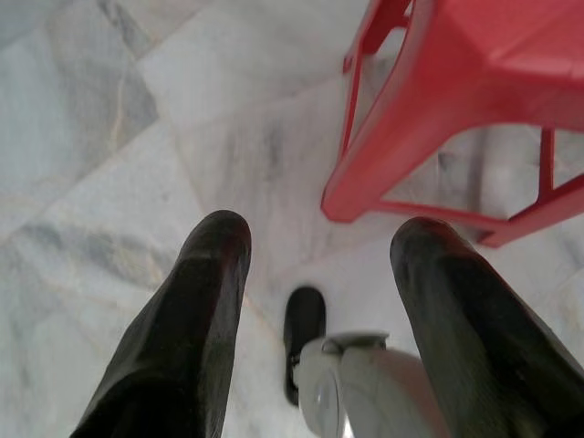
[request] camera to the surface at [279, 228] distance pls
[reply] 65.6 cm
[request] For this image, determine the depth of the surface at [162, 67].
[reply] 71.1 cm
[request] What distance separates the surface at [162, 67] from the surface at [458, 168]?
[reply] 59.8 cm
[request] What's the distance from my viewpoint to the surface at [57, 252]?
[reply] 65.5 cm
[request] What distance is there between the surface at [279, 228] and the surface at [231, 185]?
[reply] 11.9 cm
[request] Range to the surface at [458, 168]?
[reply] 67.1 cm
